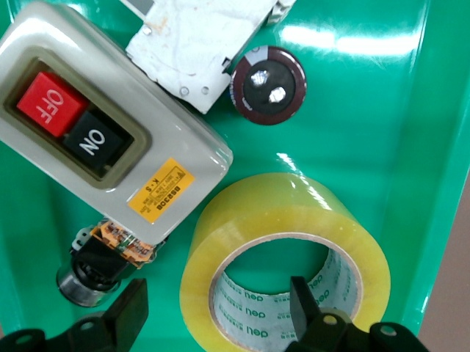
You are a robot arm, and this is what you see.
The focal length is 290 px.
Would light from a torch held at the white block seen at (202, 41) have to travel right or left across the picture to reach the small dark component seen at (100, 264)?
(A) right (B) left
B
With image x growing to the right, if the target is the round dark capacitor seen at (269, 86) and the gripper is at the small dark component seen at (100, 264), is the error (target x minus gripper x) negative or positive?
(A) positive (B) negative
A
